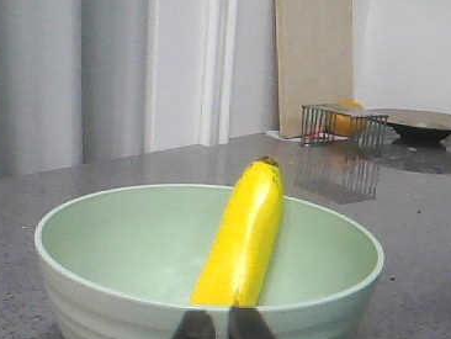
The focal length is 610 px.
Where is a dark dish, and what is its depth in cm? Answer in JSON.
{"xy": [429, 125], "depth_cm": 121.2}
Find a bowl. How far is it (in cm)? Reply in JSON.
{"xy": [122, 295], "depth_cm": 27.2}
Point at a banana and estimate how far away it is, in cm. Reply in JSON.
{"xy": [244, 239], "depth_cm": 38.4}
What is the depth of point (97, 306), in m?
0.28
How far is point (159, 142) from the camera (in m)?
0.95
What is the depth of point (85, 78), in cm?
83.8
